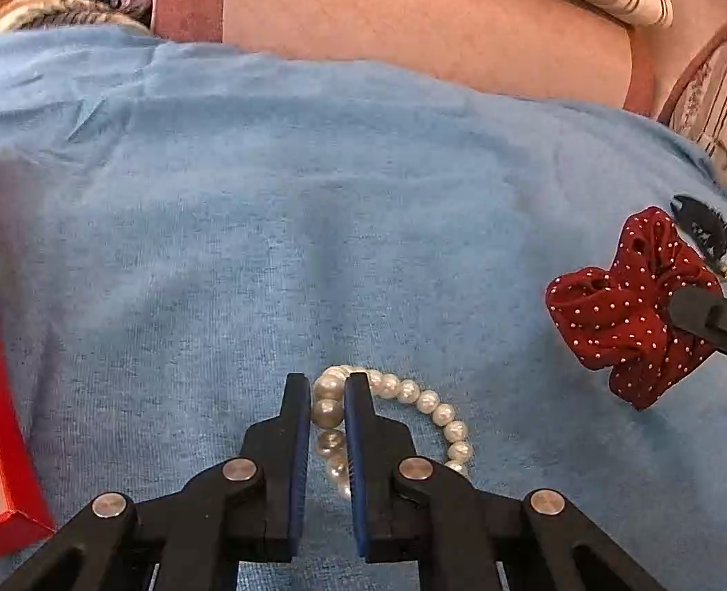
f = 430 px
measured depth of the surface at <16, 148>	20.8 centimeters
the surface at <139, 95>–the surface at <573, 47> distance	57.6 centimeters
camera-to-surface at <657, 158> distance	47.1 centimeters
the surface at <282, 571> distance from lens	11.2 centimeters
